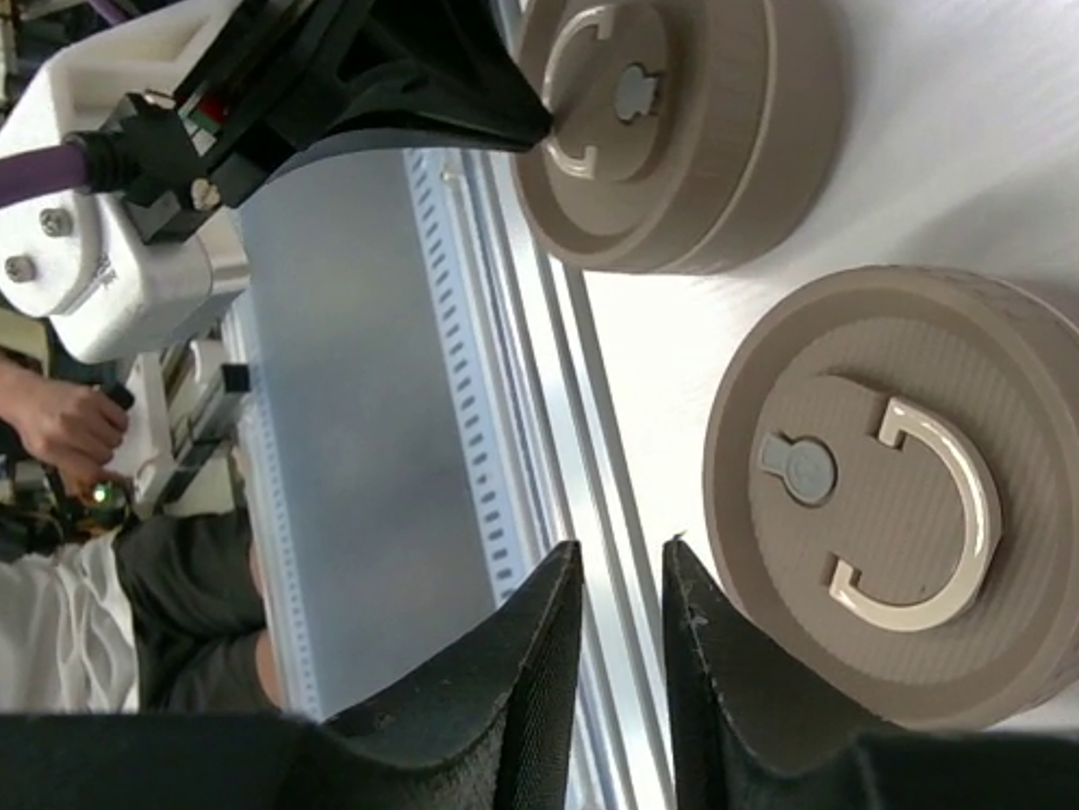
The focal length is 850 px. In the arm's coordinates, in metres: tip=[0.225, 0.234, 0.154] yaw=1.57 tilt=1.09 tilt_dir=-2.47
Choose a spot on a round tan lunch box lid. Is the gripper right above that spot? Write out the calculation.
Round tan lunch box lid: at (954, 459)
Going straight down, the gripper lands at: (886, 505)
Error right in the picture ≈ 0.018 m
Error up in the picture ≈ 0.013 m
Picture right, in the arm's axes = (cos(yaw), sin(yaw)) = (cos(1.57), sin(1.57)) = (0.001, 1.000)
Picture up, in the arm's axes = (-sin(yaw), cos(yaw)) = (-1.000, 0.001)
Move = error right * picture right + error up * picture up = 0.018 * (0.001, 1.000) + 0.013 * (-1.000, 0.001) = (-0.013, 0.018) m
Target = tip + move = (0.225, 0.234) + (-0.013, 0.018) = (0.212, 0.252) m
Distance to move = sqrt((-0.013)^2 + 0.018^2) = 0.022 m
Lined up (within 0.02 m)? 0.022 >= 0.02, so no
